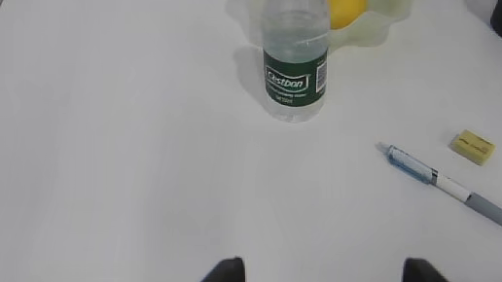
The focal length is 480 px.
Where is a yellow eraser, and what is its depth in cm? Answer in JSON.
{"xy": [468, 144], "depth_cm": 44.7}
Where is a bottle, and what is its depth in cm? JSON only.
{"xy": [295, 15], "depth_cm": 38.4}
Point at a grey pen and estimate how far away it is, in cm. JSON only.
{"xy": [399, 158], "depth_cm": 44.1}
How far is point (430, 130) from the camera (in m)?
0.470
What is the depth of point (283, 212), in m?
0.409
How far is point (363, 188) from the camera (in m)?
0.426
